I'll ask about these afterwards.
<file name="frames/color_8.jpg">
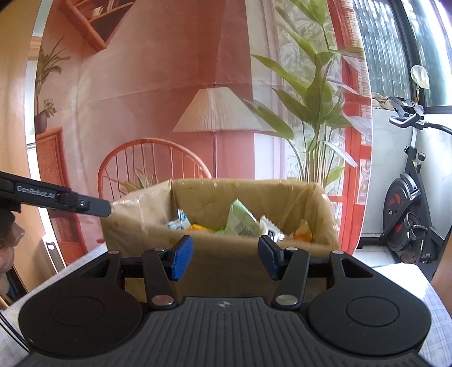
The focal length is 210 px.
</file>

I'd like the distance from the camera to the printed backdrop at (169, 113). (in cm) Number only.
55.5
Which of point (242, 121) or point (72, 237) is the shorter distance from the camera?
point (242, 121)
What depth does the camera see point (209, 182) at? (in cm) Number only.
41.1
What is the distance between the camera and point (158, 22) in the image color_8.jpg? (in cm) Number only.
47.6
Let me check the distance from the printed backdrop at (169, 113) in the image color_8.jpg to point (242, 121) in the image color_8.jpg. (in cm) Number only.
20.2
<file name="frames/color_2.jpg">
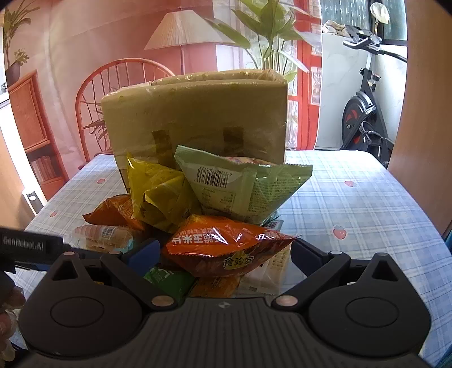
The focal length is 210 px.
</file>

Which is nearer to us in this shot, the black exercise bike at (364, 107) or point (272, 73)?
point (272, 73)
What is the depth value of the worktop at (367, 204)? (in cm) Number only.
35.2
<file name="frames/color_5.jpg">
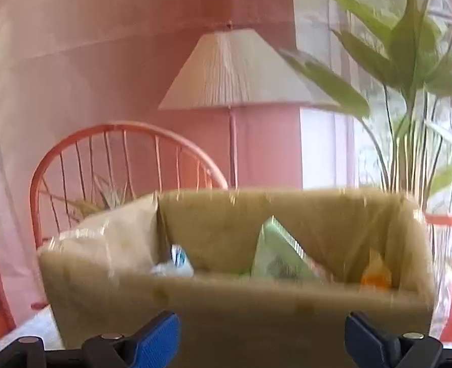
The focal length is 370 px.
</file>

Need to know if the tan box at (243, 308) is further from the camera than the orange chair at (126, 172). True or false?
false
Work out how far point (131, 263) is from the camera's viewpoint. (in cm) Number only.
38.9
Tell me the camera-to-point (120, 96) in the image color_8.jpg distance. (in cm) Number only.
54.5
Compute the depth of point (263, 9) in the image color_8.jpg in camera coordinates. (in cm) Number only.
45.4
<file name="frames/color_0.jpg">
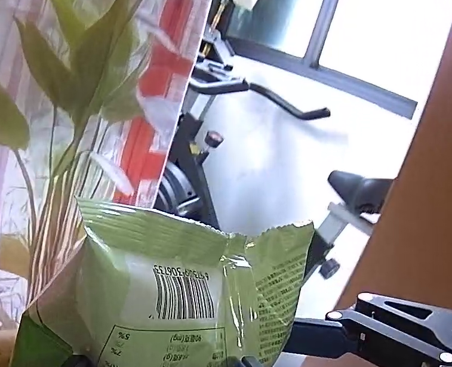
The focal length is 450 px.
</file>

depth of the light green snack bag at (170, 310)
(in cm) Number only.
11.9
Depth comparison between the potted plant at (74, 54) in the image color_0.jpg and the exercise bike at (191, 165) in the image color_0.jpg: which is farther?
exercise bike
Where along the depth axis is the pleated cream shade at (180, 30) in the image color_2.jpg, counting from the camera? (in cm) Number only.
51.0
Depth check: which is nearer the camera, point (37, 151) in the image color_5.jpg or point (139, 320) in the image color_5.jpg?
point (139, 320) in the image color_5.jpg
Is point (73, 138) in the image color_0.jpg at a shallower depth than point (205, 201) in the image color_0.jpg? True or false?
true
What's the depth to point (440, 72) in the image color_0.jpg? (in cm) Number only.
57.4
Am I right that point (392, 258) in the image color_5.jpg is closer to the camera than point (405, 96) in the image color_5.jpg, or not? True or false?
true
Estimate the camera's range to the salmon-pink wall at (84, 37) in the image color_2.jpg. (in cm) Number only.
44.3
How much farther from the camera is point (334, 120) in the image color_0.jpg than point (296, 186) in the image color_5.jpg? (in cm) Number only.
74.9
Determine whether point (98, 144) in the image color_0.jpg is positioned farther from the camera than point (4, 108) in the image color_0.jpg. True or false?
true
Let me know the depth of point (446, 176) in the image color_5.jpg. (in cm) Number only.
56.8
